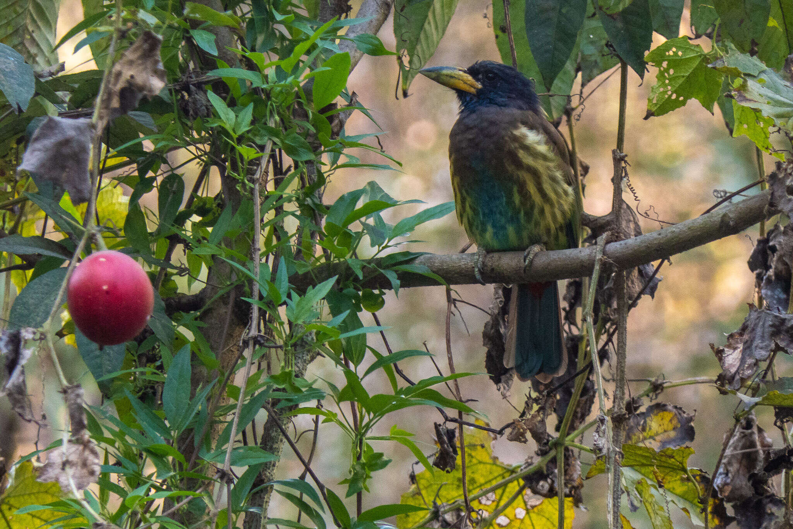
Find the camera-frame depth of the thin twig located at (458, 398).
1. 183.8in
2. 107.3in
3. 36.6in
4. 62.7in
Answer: 3. 36.6in
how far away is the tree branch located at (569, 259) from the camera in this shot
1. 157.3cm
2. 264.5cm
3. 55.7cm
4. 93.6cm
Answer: 4. 93.6cm
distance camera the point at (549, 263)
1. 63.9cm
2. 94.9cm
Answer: 2. 94.9cm
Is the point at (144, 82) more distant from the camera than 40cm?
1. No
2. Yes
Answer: 2. Yes
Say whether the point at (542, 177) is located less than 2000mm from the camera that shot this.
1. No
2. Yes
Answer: 2. Yes
